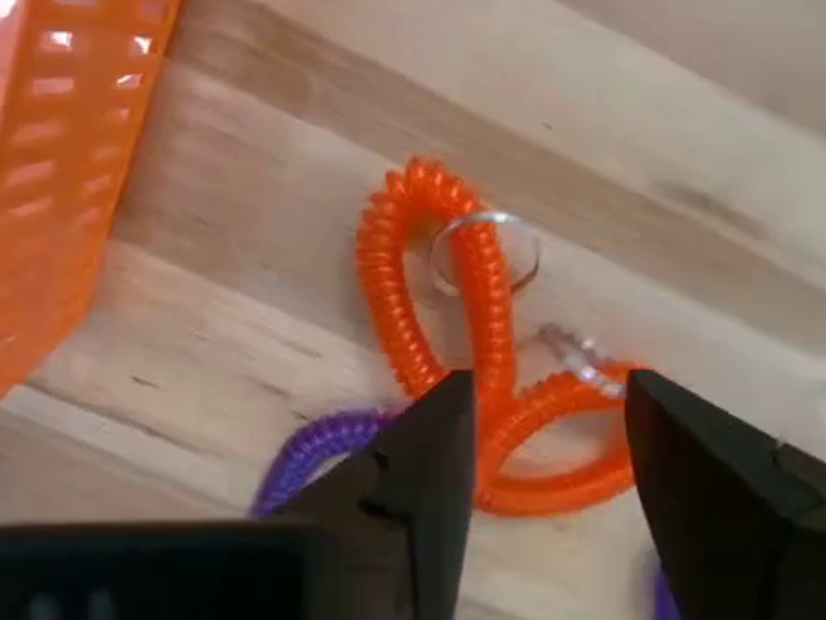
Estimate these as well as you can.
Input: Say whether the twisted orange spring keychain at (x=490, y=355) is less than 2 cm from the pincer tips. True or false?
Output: false
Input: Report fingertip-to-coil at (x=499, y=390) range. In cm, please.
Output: 3.3 cm
